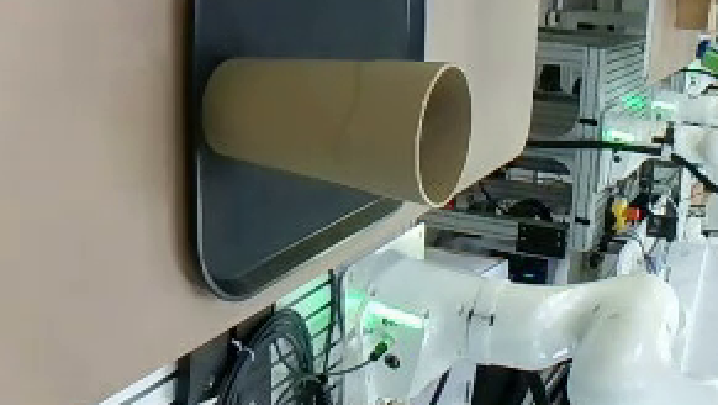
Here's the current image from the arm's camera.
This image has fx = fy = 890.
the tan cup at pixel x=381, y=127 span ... 17.0 cm
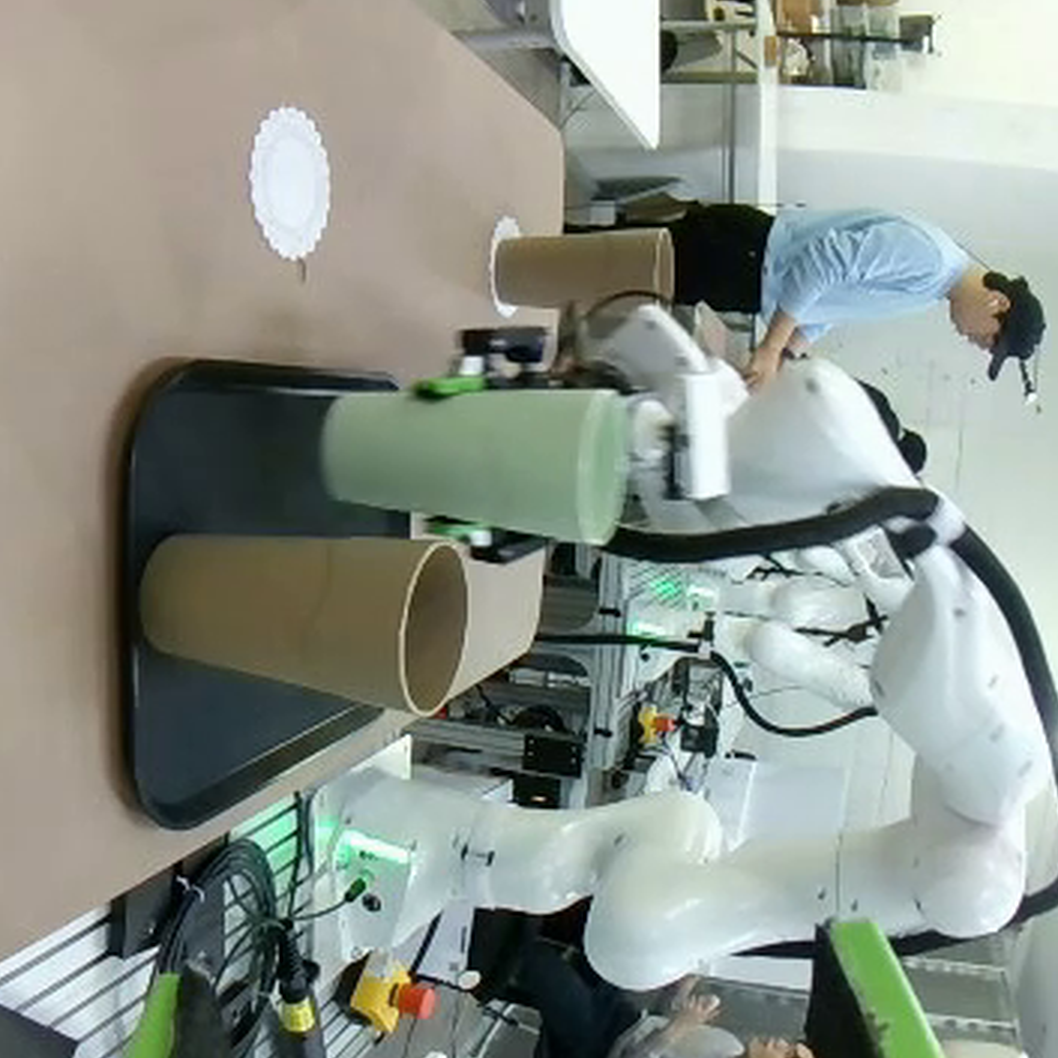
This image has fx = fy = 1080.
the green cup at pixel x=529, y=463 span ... 17.8 cm
